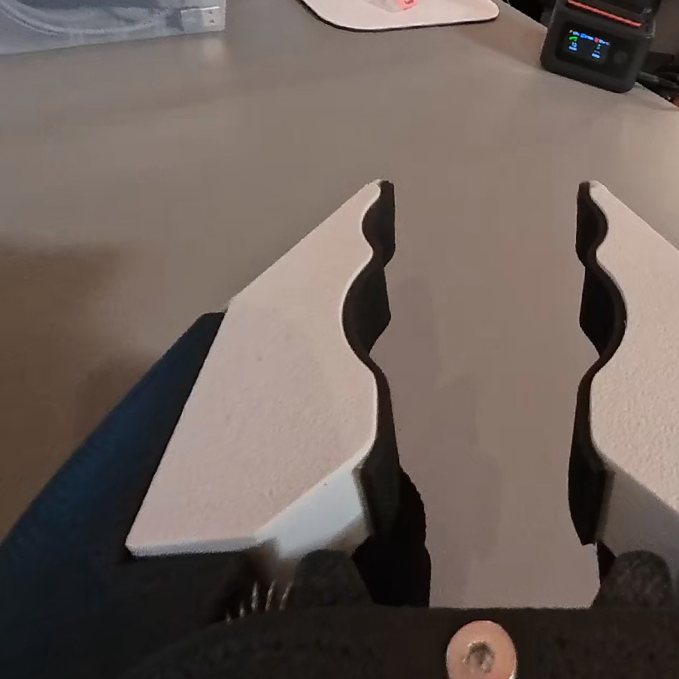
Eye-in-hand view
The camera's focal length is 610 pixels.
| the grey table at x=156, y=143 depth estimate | 12.7in |
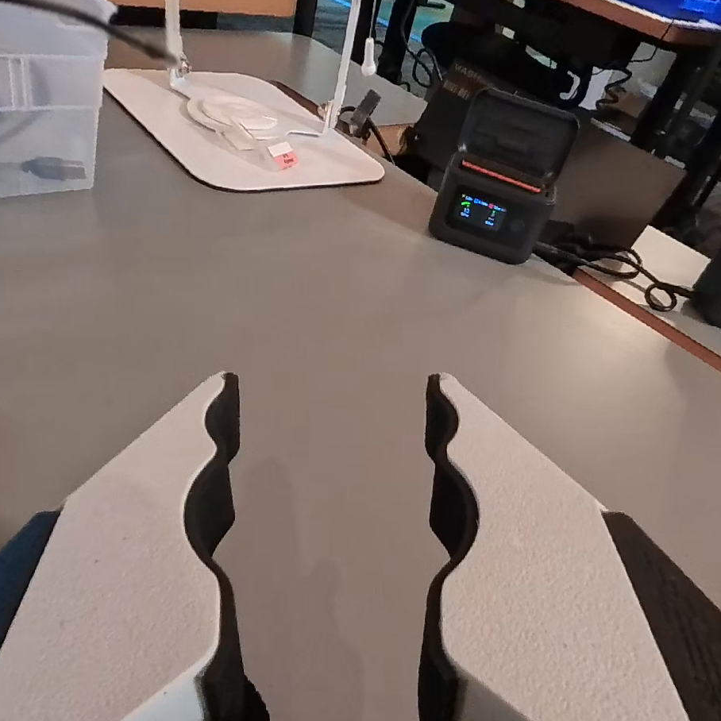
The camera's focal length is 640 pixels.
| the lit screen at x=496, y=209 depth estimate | 17.8in |
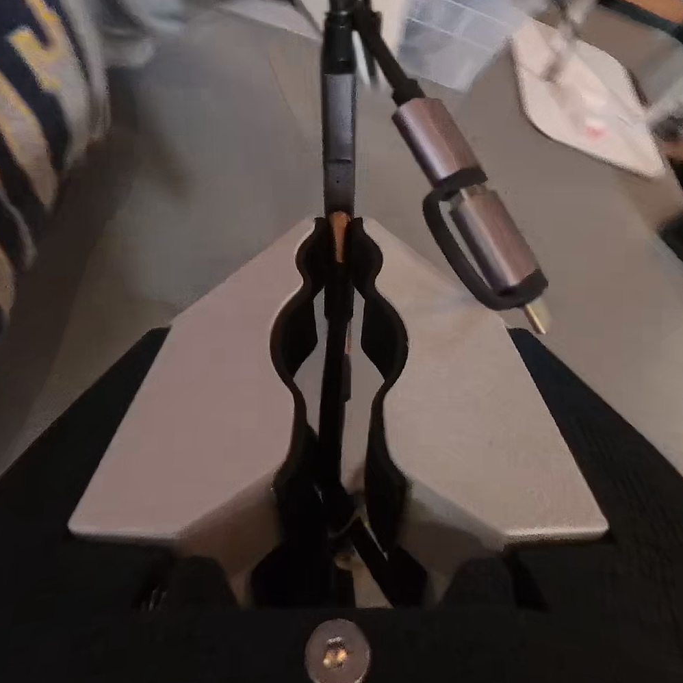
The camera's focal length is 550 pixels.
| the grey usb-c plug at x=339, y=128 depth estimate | 5.0in |
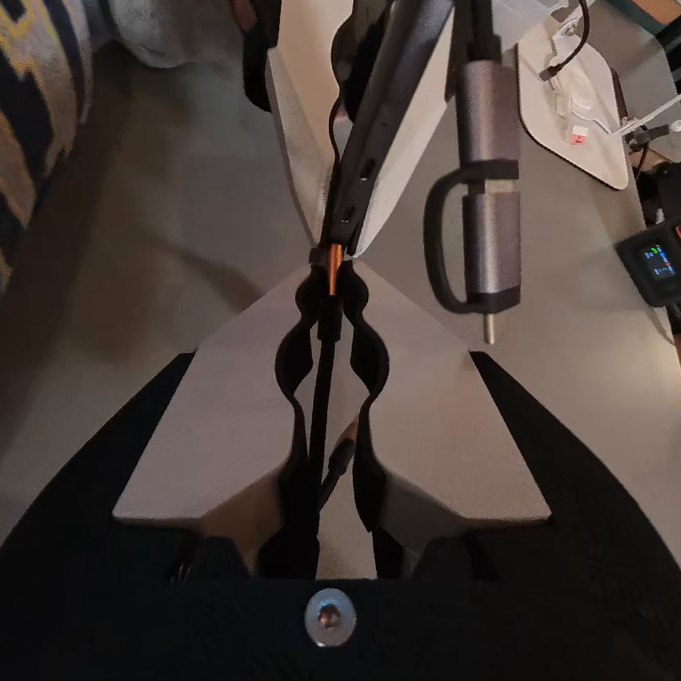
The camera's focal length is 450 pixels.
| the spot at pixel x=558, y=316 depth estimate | 15.1in |
